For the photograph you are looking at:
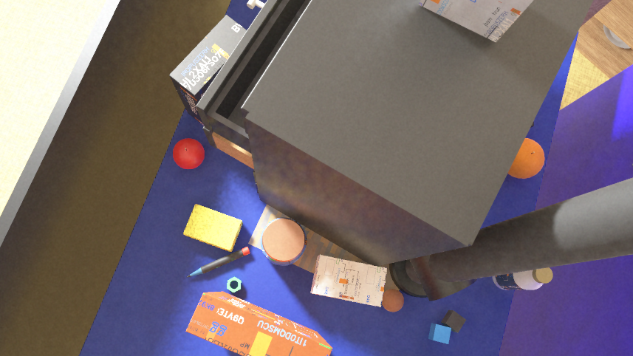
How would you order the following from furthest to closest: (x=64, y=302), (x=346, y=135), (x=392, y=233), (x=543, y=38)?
1. (x=64, y=302)
2. (x=392, y=233)
3. (x=543, y=38)
4. (x=346, y=135)

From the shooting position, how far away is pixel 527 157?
3.324 feet

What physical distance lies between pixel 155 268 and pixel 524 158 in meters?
0.745

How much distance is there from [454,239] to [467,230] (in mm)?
16

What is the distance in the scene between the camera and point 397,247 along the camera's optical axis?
2.351 ft

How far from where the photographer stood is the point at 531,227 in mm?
586

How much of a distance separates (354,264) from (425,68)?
48.4 cm

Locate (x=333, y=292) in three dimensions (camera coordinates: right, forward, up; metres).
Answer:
(0.031, 0.941, -0.207)

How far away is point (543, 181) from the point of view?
148.3 centimetres

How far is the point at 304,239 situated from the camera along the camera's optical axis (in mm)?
926

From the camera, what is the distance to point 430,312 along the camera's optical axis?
1011 mm

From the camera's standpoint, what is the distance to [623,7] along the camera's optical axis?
1.907 meters

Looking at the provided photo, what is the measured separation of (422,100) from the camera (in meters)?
0.553

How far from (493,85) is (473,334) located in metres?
0.612

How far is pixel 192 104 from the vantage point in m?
0.942

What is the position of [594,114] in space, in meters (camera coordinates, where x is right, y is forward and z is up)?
(0.712, 1.330, 0.162)

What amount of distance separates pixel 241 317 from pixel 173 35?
27.56 inches

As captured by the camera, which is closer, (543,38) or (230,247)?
(543,38)

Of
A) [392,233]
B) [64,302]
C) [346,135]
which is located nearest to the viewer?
[346,135]

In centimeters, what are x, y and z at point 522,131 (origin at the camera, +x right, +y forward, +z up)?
(22.0, 55.4, 4.9)

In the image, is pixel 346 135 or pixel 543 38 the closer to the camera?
pixel 346 135

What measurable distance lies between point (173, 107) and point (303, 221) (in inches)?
21.70
